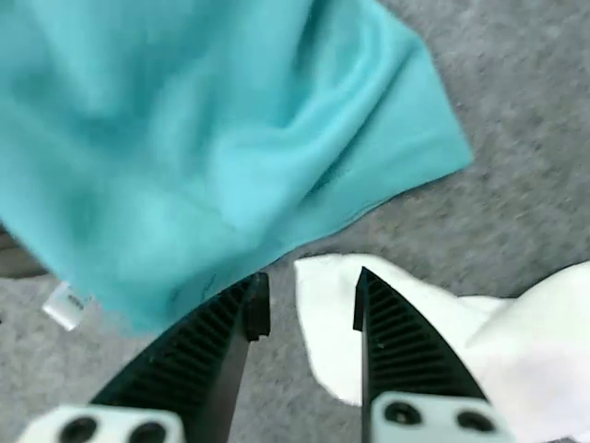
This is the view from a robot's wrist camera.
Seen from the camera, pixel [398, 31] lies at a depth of 135 mm.
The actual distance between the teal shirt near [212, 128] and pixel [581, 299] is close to 166 mm.
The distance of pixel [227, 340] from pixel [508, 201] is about 123 mm.
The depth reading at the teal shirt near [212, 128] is 132 mm.
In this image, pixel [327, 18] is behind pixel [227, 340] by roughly 29 mm.
